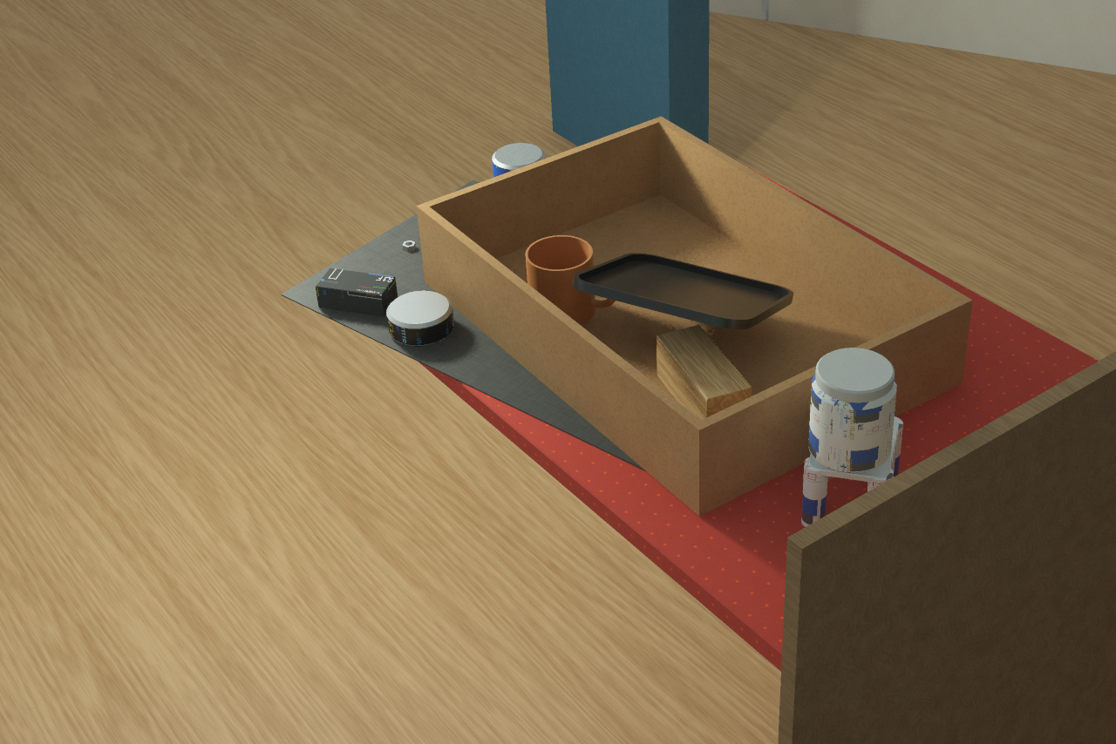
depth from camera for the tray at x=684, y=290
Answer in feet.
Roughly 6.5 ft.
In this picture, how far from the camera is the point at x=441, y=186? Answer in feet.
Roughly 13.6 ft.
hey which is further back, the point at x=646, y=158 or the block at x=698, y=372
The point at x=646, y=158.
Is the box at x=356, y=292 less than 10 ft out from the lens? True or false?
True.
